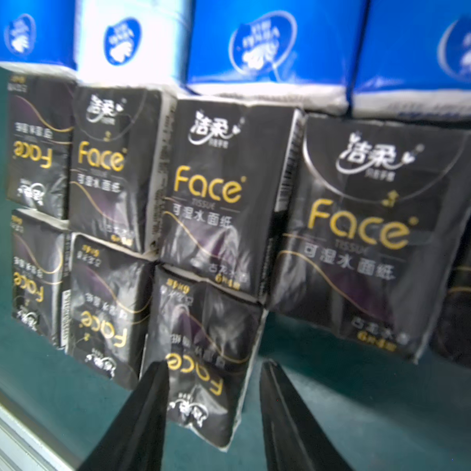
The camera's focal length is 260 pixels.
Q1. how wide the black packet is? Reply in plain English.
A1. roughly 4.5 centimeters

